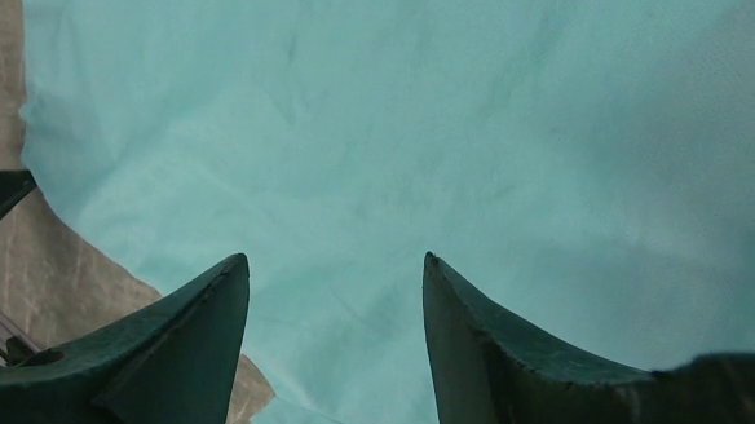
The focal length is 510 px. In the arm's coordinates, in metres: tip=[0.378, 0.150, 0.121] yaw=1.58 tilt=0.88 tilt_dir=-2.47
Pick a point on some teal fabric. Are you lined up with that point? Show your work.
Teal fabric: at (329, 88)
Going straight down, the gripper lands at: (480, 203)
Error right in the picture: about -0.086 m
Error up in the picture: about 0.052 m
Picture right, in the arm's axes = (cos(yaw), sin(yaw)) = (cos(1.58), sin(1.58)) = (-0.009, 1.000)
Picture up, in the arm's axes = (-sin(yaw), cos(yaw)) = (-1.000, -0.009)
Move = error right * picture right + error up * picture up = -0.086 * (-0.009, 1.000) + 0.052 * (-1.000, -0.009) = (-0.051, -0.086) m
Target = tip + move = (0.378, 0.150) + (-0.051, -0.086) = (0.327, 0.064) m
Length of the move = sqrt((-0.051)^2 + (-0.086)^2) = 0.100 m
Lined up (within 0.02 m)? 0.100 >= 0.02, so no
